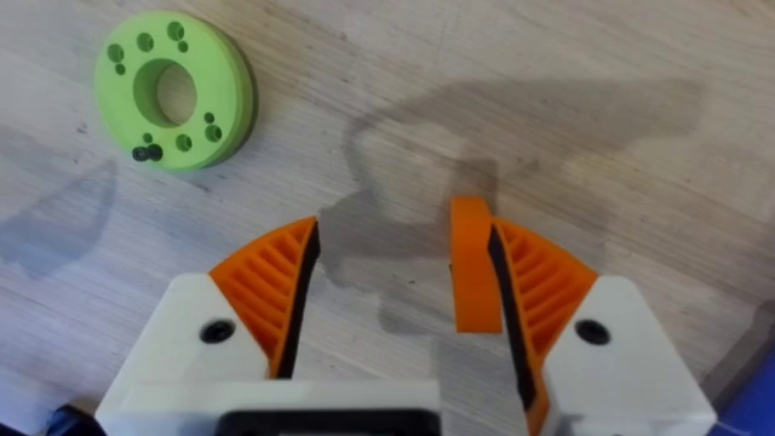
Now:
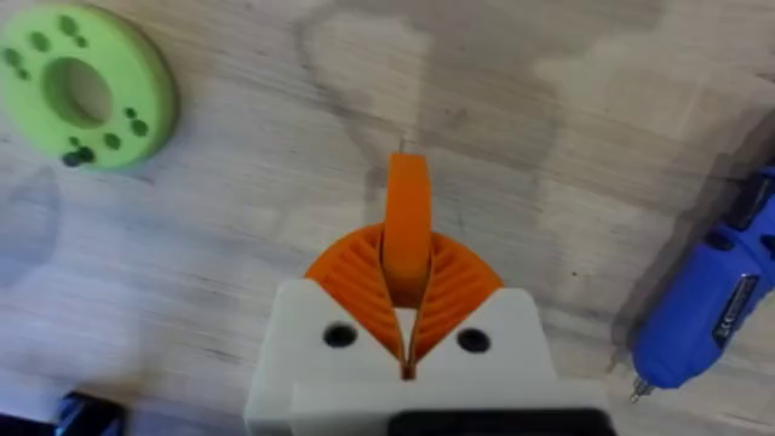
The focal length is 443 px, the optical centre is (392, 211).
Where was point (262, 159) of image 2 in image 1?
[323, 183]
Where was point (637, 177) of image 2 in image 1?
[715, 257]
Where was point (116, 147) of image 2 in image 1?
[186, 148]
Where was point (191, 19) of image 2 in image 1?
[285, 39]
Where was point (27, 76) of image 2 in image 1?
[122, 72]
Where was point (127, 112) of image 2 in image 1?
[206, 116]
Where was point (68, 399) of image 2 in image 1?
[60, 412]
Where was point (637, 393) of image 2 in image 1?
out of view
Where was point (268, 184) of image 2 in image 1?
[324, 210]
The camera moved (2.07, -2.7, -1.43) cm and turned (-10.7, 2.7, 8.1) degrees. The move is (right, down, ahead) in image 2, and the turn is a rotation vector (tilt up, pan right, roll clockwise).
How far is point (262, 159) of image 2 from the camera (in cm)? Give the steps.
Same point in image 1: (323, 183)
Lens distortion: small
Corrected for the turn = (323, 183) rotated by (10.7, -2.7, -8.1) degrees = (290, 110)
Shift in y = 110 - 159 = -49 px
Pixels from centre = 110 - 211 = -101 px
Depth = (focal length × move down - pixels from centre × move ahead) / shift = (443 × (-2.7) - (-101) × (-1.43)) / (-49) = (-1196.1 - 144.43) / (-49) = -1340.53 / (-49) = 27.4 cm
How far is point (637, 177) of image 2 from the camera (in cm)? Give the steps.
Same point in image 1: (715, 257)
Lens distortion: small
Corrected for the turn = (715, 257) rotated by (10.7, -2.7, -8.1) degrees = (684, 131)
Shift in x = 684 - 637 = 47 px
Pixels from centre = 684 - 392 = 292 px
Depth = (focal length × move right - pixels from centre × move ahead) / shift = (443 × 2.07 - 292 × (-1.43)) / 47 = (917.01 - (-417.56)) / 47 = 1334.57 / 47 = 28.4 cm
